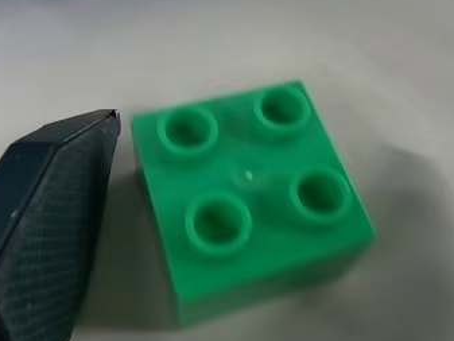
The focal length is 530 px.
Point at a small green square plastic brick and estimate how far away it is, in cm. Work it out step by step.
Pixel: (260, 216)
Edges: (232, 96), (280, 292)
Span in the image = √((280 − 232)² + (292 − 96)²) = 202 px
Physical span ≈ 3.4 cm
Depth = focal length × physical span ÷ span in the image = 530 × 3.4 ÷ 202 = 8.9 cm
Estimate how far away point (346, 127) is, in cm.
11.0
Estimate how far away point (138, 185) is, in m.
0.100
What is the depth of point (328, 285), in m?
0.092
